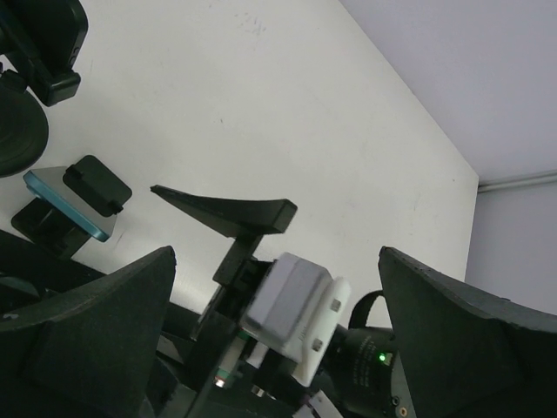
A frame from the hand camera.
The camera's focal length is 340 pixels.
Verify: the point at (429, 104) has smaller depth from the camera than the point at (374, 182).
No
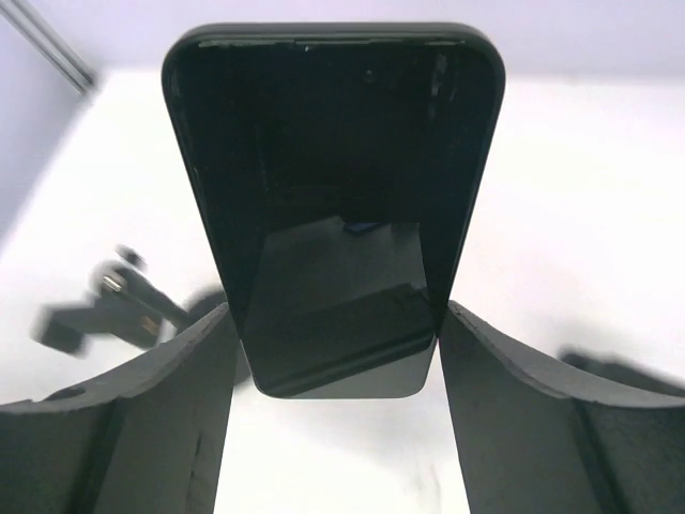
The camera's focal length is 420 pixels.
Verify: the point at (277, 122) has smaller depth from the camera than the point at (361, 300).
Yes
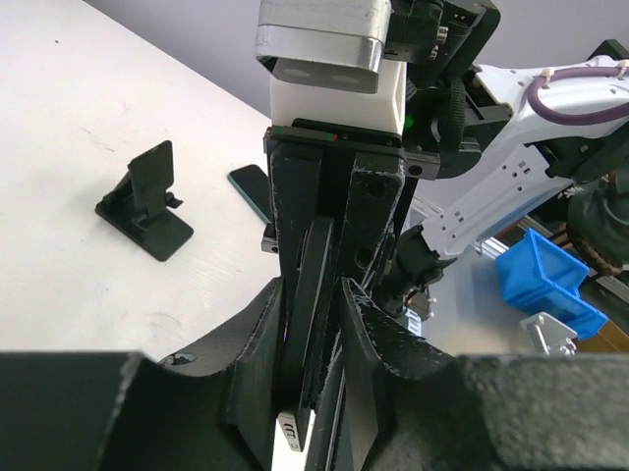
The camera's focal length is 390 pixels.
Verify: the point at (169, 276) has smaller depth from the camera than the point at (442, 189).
Yes
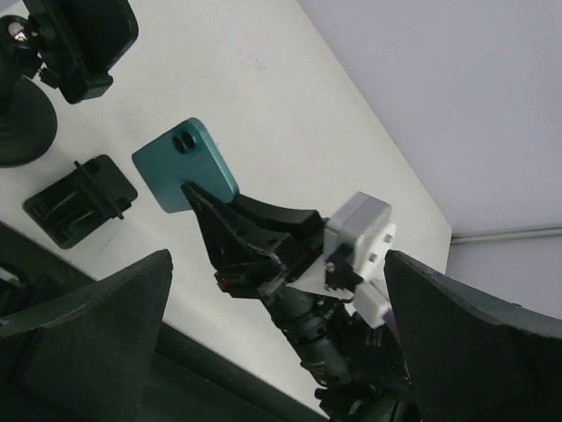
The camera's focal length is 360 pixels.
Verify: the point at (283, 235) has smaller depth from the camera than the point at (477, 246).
Yes
